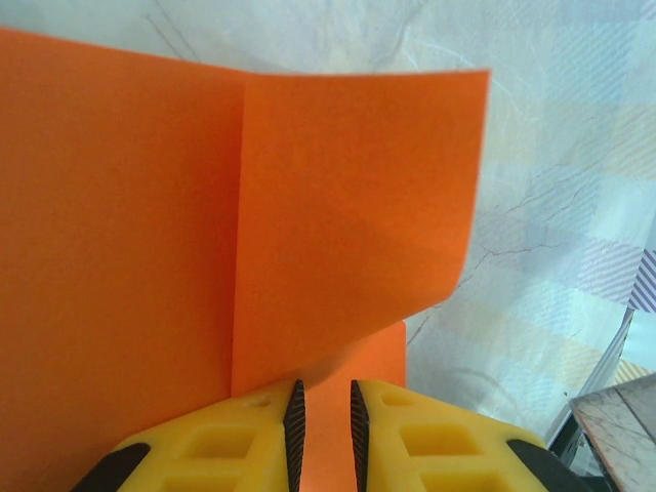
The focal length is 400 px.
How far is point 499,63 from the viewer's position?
11.8 centimetres

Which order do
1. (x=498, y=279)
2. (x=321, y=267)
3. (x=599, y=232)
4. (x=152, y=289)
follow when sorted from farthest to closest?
(x=599, y=232) > (x=498, y=279) > (x=321, y=267) > (x=152, y=289)

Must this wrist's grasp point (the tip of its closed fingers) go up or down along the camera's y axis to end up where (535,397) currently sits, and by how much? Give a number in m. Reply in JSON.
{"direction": "down", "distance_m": 0.066}

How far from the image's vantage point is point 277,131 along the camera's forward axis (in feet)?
0.226

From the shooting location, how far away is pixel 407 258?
0.328 feet

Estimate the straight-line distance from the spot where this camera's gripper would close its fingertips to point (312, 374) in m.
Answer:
0.006

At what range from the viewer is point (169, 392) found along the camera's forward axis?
7.0 cm

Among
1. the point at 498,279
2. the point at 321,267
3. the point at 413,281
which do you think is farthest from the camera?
the point at 498,279

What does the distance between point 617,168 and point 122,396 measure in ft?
0.999

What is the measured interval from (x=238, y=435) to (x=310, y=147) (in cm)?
5.2

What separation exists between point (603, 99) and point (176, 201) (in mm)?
222

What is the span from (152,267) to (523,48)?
128mm

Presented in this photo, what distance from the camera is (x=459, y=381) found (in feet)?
0.542

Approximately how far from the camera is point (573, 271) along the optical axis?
0.813 feet

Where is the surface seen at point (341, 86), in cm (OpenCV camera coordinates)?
(0.4, -3.0, 7.5)

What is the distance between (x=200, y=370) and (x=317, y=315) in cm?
2.7

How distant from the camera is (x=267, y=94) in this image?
67 millimetres

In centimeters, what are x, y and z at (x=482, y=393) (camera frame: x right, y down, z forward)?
(7.6, 6.9, 18.9)

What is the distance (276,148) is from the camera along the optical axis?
0.070 meters

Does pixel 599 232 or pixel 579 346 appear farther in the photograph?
pixel 579 346

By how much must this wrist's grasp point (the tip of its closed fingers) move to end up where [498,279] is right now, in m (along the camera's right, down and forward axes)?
(0.072, -0.022, 0.072)

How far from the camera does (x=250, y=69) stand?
64 millimetres

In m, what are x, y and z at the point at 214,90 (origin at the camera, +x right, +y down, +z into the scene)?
(-0.016, -0.024, 0.061)

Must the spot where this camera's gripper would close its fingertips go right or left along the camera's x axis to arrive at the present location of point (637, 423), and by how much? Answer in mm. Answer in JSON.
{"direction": "right", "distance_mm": 60}

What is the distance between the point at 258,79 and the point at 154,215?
2.8 centimetres

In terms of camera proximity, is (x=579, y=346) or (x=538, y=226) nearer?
(x=538, y=226)

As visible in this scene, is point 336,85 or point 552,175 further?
point 552,175
